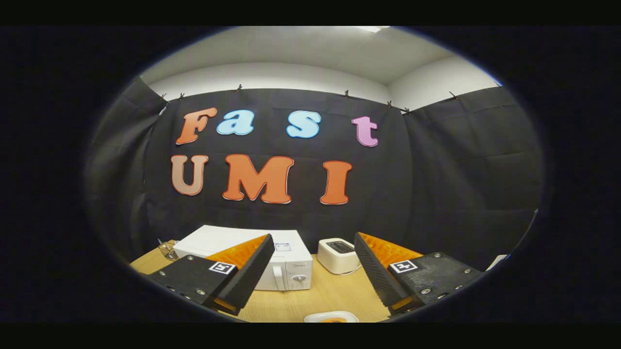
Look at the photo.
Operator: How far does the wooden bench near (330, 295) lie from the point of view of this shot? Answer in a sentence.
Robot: Seen from the camera, the wooden bench near (330, 295) lies at a depth of 16.1 inches.
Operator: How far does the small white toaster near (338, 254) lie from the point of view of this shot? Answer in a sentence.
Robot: Seen from the camera, the small white toaster near (338, 254) lies at a depth of 21.7 inches.
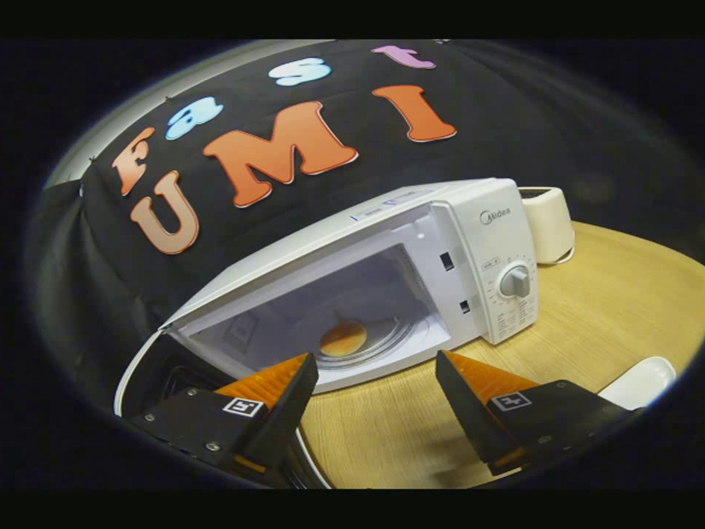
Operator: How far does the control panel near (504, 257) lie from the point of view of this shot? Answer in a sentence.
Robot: Seen from the camera, the control panel near (504, 257) lies at a depth of 6.9 inches.
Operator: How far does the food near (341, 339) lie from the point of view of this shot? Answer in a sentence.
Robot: Seen from the camera, the food near (341, 339) lies at a depth of 13.6 inches.
